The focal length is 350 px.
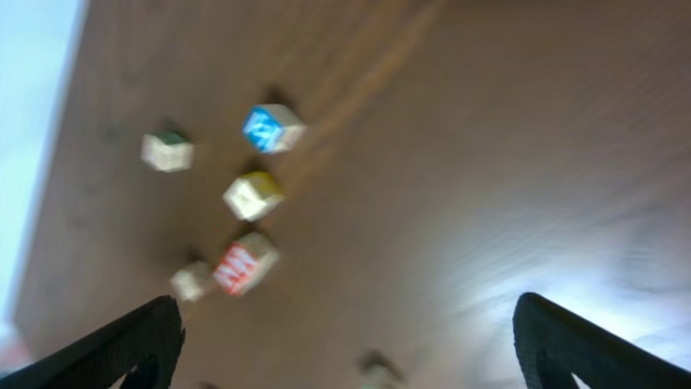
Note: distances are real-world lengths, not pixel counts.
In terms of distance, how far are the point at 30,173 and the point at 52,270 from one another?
0.182 metres

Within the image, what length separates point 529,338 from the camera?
88mm

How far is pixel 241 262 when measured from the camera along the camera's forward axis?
0.339 m

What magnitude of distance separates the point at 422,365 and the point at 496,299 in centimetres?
9.6

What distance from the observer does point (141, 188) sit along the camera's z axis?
0.437 m

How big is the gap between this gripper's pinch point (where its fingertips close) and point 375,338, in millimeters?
253

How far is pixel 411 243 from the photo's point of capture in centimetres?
28.4

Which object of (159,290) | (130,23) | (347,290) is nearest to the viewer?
(347,290)

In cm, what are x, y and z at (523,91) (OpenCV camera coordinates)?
(11.5, -6.5, 22.1)

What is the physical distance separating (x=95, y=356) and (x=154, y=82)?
1.254ft

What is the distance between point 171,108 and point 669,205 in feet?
1.396

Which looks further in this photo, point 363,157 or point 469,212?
point 363,157

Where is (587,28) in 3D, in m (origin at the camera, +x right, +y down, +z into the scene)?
(0.141, -0.094, 0.199)

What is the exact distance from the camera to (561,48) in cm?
20.6

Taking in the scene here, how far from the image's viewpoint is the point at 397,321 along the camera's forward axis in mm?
308

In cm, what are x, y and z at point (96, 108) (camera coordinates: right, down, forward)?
(-31.2, -10.7, 44.1)

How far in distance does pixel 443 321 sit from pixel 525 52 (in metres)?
0.208

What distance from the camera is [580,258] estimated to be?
9.03 inches

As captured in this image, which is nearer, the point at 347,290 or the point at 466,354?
the point at 466,354

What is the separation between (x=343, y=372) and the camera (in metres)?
0.354

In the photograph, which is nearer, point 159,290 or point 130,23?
point 130,23

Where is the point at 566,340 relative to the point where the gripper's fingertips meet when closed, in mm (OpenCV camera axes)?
(48, -3, -21)

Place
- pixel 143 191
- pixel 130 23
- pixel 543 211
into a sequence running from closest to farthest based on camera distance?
1. pixel 543 211
2. pixel 130 23
3. pixel 143 191

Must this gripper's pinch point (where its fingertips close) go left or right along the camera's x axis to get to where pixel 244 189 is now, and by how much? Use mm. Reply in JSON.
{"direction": "left", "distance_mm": 87}

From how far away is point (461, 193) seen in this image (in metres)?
0.255

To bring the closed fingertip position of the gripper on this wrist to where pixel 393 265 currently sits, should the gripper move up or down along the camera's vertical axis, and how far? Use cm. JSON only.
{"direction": "down", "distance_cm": 2.6}

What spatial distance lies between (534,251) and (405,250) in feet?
0.309
